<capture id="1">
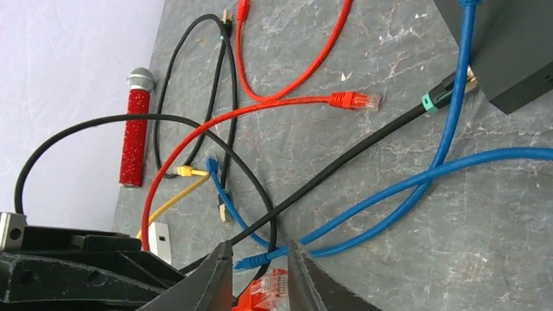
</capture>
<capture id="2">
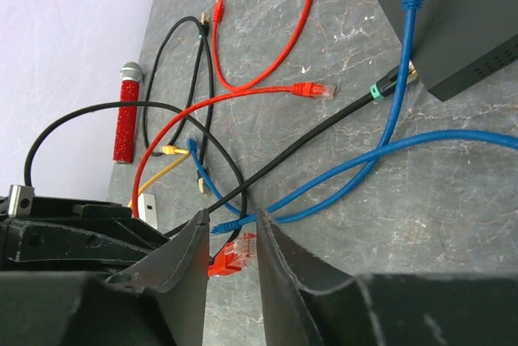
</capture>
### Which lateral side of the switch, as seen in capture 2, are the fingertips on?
left

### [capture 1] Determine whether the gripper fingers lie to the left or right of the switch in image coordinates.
left

